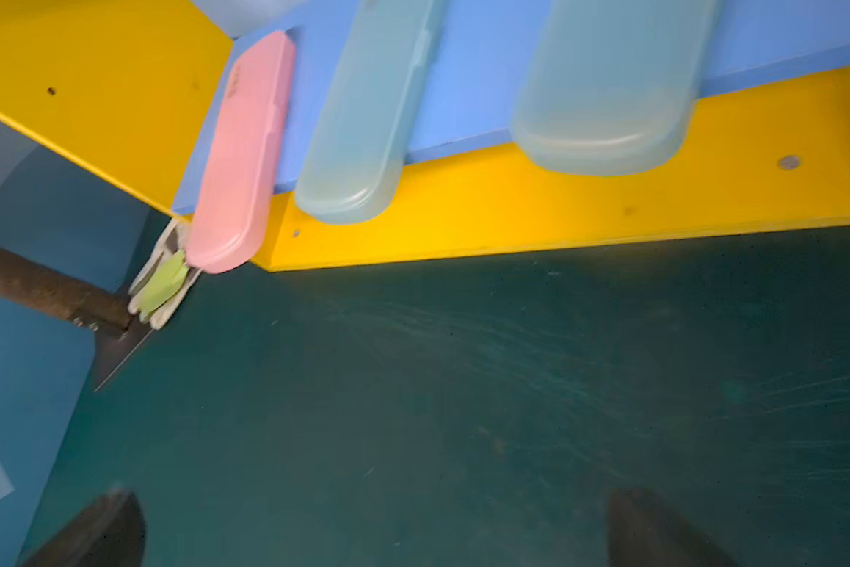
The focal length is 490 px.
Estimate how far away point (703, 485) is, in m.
0.272
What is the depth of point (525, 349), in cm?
36.3
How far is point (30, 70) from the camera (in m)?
0.385
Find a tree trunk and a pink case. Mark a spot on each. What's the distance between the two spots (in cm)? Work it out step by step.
Tree trunk: at (2, 273), depth ≈ 58.0 cm
Pink case: at (237, 187), depth ≈ 38.4 cm
Difference across the image ≈ 33.5 cm
Depth difference = 58.0 - 38.4 = 19.6 cm
Total distance = √(difference across the image² + depth difference²) = √(33.5² + 19.6²) = 38.8 cm
